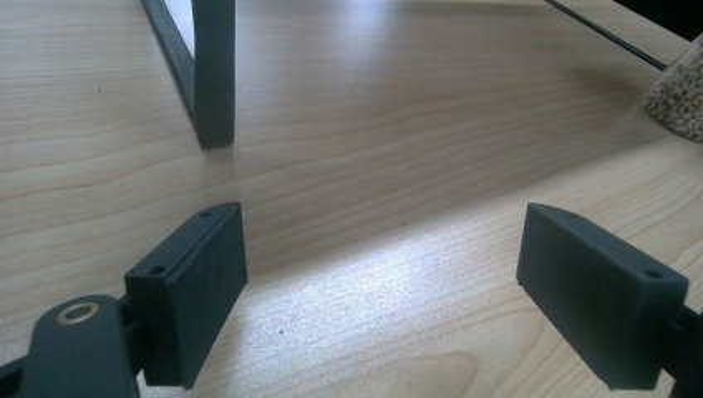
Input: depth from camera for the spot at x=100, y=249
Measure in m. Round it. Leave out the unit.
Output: 0.12
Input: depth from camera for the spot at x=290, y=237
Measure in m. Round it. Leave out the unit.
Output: 0.14
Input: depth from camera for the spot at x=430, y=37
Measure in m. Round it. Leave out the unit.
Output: 0.29
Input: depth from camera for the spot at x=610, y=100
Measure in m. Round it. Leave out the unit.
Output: 0.29
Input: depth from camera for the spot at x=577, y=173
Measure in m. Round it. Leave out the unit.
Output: 0.21
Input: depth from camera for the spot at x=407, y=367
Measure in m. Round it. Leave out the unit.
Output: 0.11
